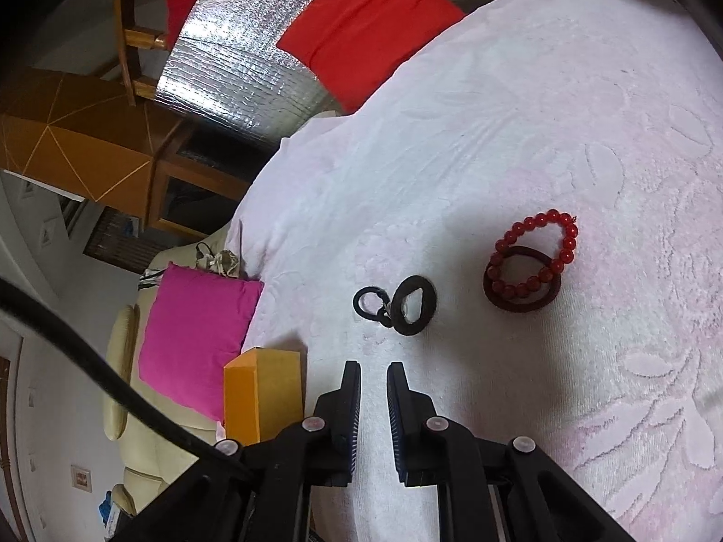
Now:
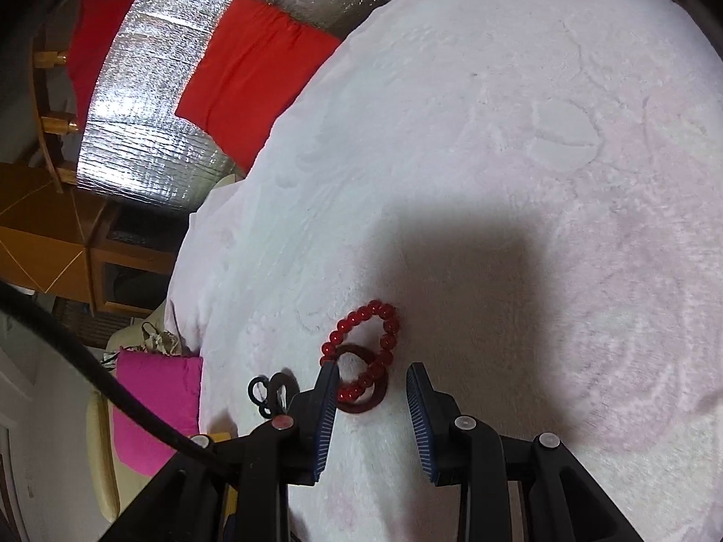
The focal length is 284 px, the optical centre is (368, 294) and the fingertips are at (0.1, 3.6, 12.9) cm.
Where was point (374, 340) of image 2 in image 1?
[550, 244]
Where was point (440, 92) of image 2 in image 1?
[599, 75]
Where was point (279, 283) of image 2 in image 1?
[420, 195]
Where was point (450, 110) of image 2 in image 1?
[609, 90]
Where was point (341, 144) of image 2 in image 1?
[497, 91]
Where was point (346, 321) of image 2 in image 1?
[522, 223]
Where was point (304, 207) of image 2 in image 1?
[455, 134]
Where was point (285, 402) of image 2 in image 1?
[411, 311]
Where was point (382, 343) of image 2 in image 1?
[560, 247]
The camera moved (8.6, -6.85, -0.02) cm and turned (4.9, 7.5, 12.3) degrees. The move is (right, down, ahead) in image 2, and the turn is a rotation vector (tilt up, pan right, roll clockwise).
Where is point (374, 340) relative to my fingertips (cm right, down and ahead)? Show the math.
Match in image 1: (550, 244)
Lens distortion: too large to triangulate
Estimated depth ≈ 17.3 cm
Right of the camera = (x - centre x) · depth / focal length = (374 - 368) · 17.3 / 284 = 0.4 cm
Down from the camera = (y - centre y) · depth / focal length = (340 - 294) · 17.3 / 284 = 2.8 cm
From the fingertips = (right, down, depth) - fingertips = (0.4, 2.8, 17.3) - (0.1, 3.6, 12.9) = (0.3, -0.8, 4.4) cm
Between the fingers? no
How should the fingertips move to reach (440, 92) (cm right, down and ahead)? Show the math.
Match in image 1: (599, 75)
Lens distortion: too large to triangulate
Estimated depth ≈ 16.6 cm
Right of the camera ≈ 5.4 cm
Down from the camera ≈ -15.0 cm
From the fingertips = (right, down, depth) - fingertips = (5.4, -15.0, 16.6) - (0.1, 3.6, 12.9) = (5.3, -18.6, 3.7) cm
Between the fingers? no
